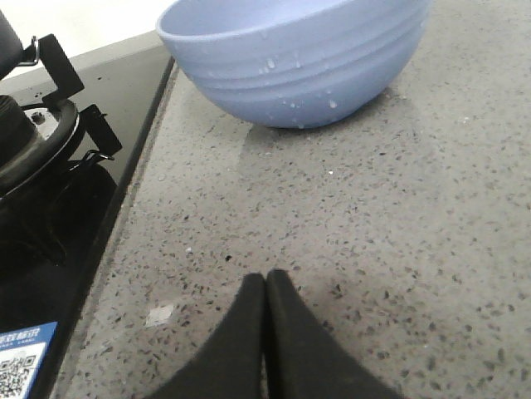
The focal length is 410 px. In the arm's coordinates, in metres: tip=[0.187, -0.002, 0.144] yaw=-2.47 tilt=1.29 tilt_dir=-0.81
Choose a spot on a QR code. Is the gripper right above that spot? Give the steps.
QR code: pixel (21, 357)
Spot straight below the gripper: (297, 351)
Offset right in the image ~ -0.105 m
Offset up in the image ~ 0.014 m
Image right, in the arm's axes = (cos(yaw), sin(yaw)) = (cos(-2.47), sin(-2.47)) = (-0.783, -0.622)
Image up, in the arm's axes = (-sin(yaw), cos(yaw)) = (0.622, -0.783)
Move = offset right * image right + offset up * image up = -0.105 * (-0.783, -0.622) + 0.014 * (0.622, -0.783) = (0.091, 0.054) m
Target = tip + move = (0.187, -0.002) + (0.091, 0.054) = (0.278, 0.052) m
Length of the move = sqrt(0.091**2 + 0.054**2) = 0.106 m
Lined up (within 0.02 m)? 0.106 >= 0.02, so no
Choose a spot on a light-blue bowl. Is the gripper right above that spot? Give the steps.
Light-blue bowl: pixel (298, 57)
Spot straight below the gripper: (297, 351)
Offset right in the image ~ 0.025 m
Offset up in the image ~ 0.083 m
Image right, in the arm's axes = (cos(yaw), sin(yaw)) = (cos(-2.47), sin(-2.47)) = (-0.783, -0.622)
Image up, in the arm's axes = (-sin(yaw), cos(yaw)) = (0.622, -0.783)
Move = offset right * image right + offset up * image up = 0.025 * (-0.783, -0.622) + 0.083 * (0.622, -0.783) = (0.032, -0.081) m
Target = tip + move = (0.187, -0.002) + (0.032, -0.081) = (0.219, -0.083) m
Length of the move = sqrt(0.032**2 + (-0.081)**2) = 0.087 m
Lined up (within 0.02 m)? 0.087 >= 0.02, so no
